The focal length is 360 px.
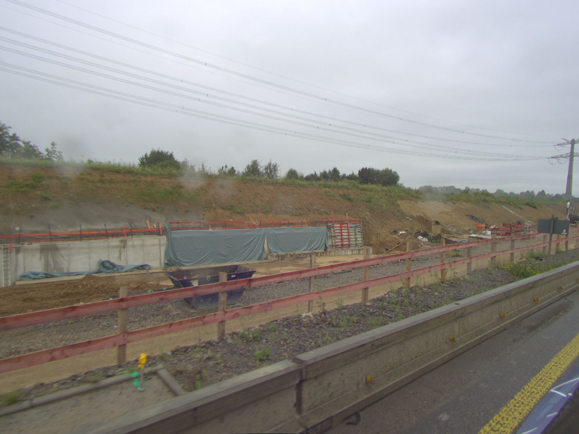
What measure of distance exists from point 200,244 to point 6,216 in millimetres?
14218

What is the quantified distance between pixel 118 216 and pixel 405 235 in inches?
1383

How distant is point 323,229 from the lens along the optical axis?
1617 inches

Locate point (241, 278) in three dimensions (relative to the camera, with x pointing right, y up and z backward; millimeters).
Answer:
(-2267, -2769, -16729)

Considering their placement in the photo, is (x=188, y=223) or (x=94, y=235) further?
(x=188, y=223)

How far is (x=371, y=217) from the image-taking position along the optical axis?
5102 cm

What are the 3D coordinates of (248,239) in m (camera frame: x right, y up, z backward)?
(-3.95, -2.09, -34.29)

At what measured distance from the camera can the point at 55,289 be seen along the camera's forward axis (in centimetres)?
1867

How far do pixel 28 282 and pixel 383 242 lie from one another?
3818 cm

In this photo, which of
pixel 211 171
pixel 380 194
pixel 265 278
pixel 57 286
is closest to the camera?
pixel 57 286

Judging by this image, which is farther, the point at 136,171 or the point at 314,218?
the point at 314,218

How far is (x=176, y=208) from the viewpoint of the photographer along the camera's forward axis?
34.0m

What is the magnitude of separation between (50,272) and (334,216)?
28808mm

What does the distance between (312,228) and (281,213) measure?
13.3ft

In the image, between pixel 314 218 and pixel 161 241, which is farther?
pixel 314 218

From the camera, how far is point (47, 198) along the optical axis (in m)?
28.1

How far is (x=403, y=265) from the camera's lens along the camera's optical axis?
28363 millimetres

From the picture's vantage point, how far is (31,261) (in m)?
23.2

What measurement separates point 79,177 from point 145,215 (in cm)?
717

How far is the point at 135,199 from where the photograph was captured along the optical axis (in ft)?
107

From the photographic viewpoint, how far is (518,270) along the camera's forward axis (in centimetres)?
789

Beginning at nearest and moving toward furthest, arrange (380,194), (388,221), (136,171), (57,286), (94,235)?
(57,286), (94,235), (136,171), (388,221), (380,194)

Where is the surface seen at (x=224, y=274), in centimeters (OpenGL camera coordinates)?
(-295, -249, -1612)
